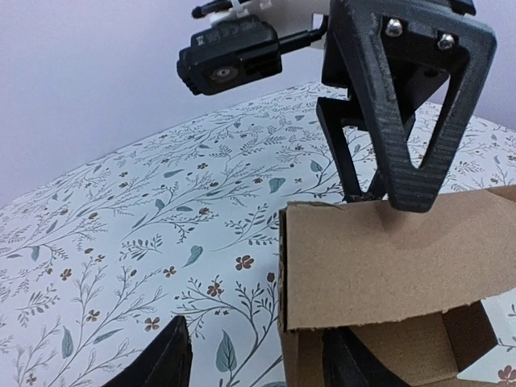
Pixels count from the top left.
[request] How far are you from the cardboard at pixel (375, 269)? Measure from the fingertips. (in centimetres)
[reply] about 4.8 cm
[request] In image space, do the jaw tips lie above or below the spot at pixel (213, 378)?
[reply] above
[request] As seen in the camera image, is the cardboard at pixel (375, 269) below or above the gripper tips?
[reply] above
